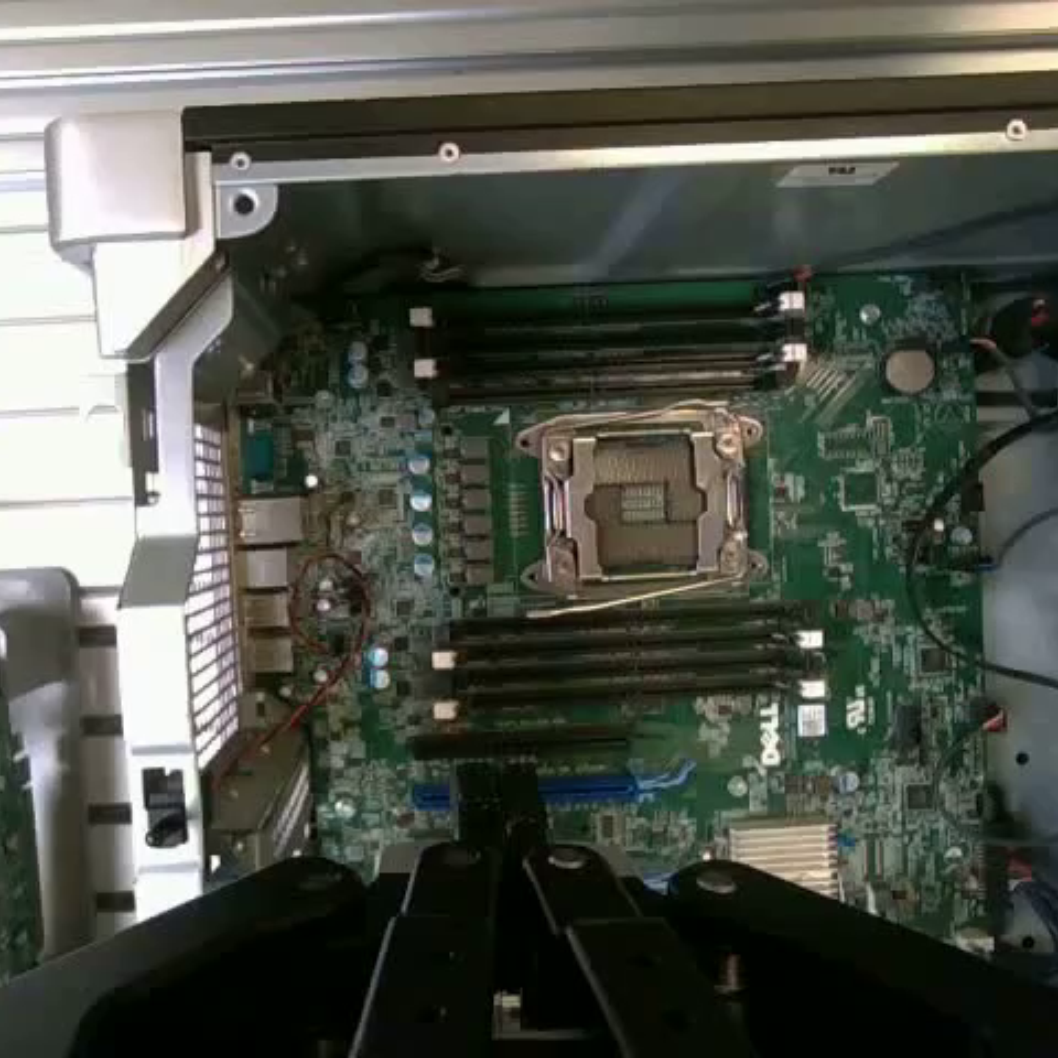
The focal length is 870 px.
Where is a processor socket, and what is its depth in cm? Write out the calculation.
Pixel: (644, 486)
Edge pixels: (545, 507), (744, 487)
Apparent span = √((744 - 545)² + (507 - 487)²) = 200 px
True span ≈ 8.2 cm
Depth = focal length · true span / apparent span = 870 · 8.2 / 200 = 35.7 cm
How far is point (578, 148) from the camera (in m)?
0.209
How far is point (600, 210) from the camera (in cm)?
26.2
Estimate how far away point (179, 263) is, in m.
0.210
